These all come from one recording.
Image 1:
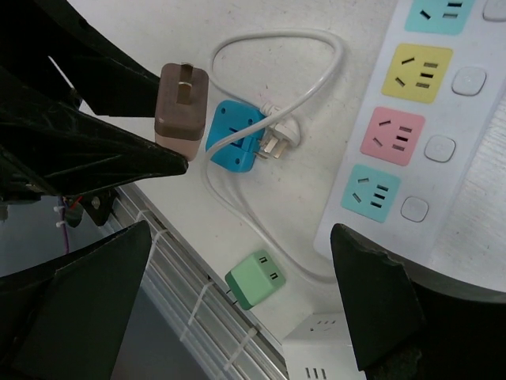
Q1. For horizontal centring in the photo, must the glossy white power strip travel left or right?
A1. Left.

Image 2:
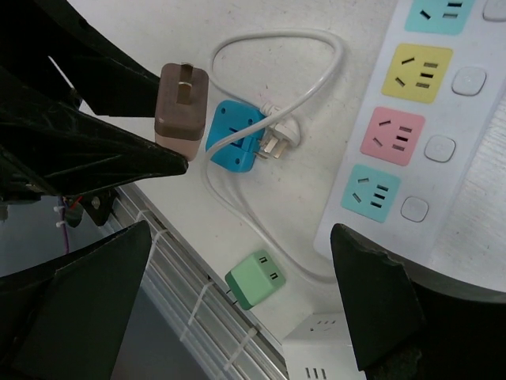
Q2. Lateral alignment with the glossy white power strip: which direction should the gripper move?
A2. Right.

